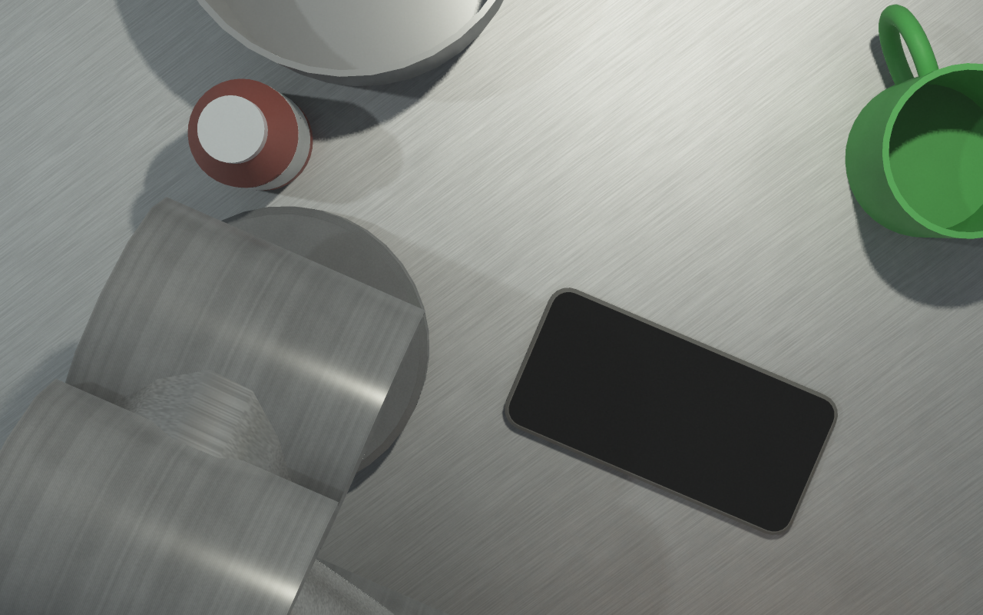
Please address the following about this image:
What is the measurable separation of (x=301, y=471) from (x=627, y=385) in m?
0.266

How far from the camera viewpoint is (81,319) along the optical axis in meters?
0.970

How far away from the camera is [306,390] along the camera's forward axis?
734mm

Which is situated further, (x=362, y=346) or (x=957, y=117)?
(x=957, y=117)

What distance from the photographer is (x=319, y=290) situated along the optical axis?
758 mm

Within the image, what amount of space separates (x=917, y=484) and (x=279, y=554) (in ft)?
1.362

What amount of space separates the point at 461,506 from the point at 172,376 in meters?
0.273

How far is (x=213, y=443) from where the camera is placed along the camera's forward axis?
2.347 ft

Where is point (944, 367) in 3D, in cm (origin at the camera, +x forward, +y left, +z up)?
(97.0, -23.2, -3.1)

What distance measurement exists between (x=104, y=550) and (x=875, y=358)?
1.485 ft

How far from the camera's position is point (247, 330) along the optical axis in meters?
0.738

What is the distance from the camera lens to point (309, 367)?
2.417ft

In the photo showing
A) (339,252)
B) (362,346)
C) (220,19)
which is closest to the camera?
(362,346)

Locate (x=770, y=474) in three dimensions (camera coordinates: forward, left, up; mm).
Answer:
(964, -142, -85)

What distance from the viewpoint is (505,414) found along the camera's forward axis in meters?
0.965

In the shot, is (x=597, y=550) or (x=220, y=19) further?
(x=597, y=550)

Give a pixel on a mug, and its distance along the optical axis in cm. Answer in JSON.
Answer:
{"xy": [920, 141], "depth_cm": 96.1}

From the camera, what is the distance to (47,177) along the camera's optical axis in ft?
3.171
